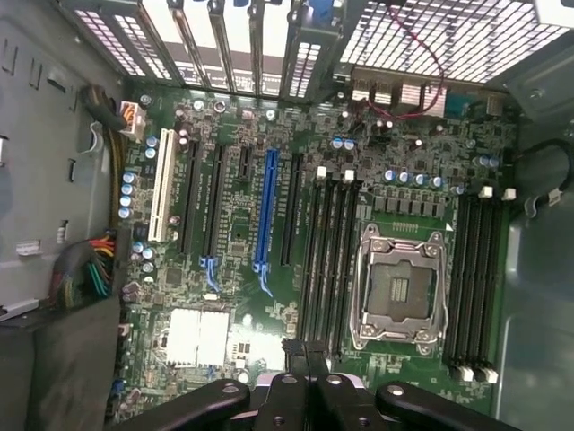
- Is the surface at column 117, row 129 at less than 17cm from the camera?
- no
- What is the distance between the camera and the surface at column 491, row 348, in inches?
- 11.6in.
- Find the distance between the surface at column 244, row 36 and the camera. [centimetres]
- It's roughly 19.8cm from the lens.
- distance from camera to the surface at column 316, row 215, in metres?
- The depth is 0.287m.
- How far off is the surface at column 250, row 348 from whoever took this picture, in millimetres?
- The depth is 282mm.
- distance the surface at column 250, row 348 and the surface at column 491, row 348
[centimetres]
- That's roughly 20.3cm.
